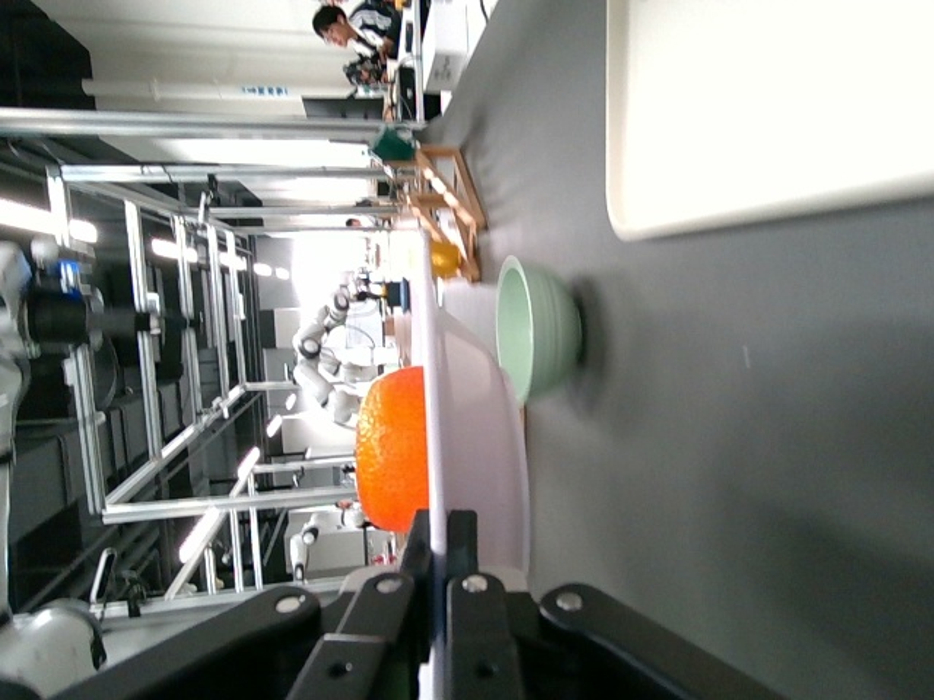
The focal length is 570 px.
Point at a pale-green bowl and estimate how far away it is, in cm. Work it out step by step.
Pixel: (536, 309)
Edge pixels: (539, 267), (539, 394)
Apparent size = 394 − 267 = 127 px
Real size ≈ 11.2 cm
Distance from the camera = focal length × real size / apparent size = 570 × 11.2 / 127 = 50.3 cm
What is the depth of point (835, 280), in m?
0.227
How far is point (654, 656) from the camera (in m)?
0.093
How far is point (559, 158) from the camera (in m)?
0.536
